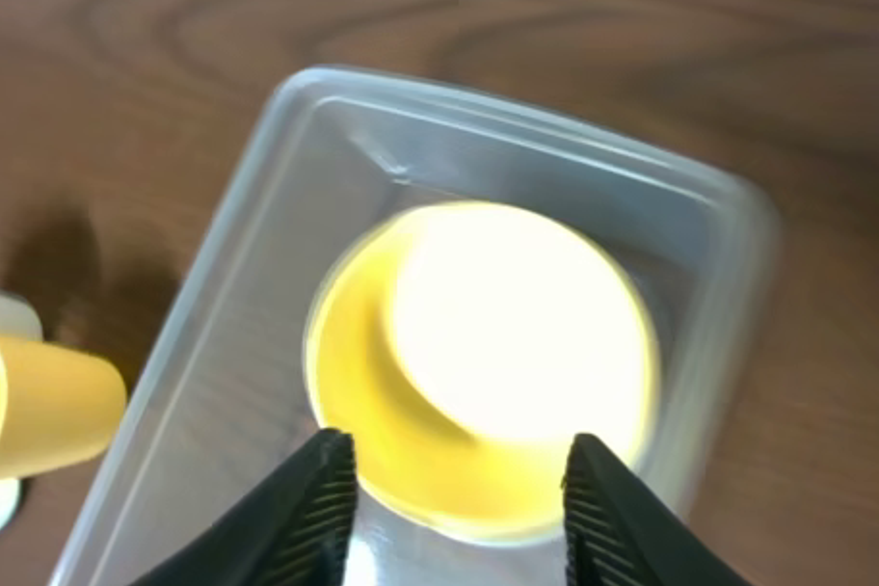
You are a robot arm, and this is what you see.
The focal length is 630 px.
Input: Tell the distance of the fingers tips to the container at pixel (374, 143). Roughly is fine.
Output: 22 centimeters
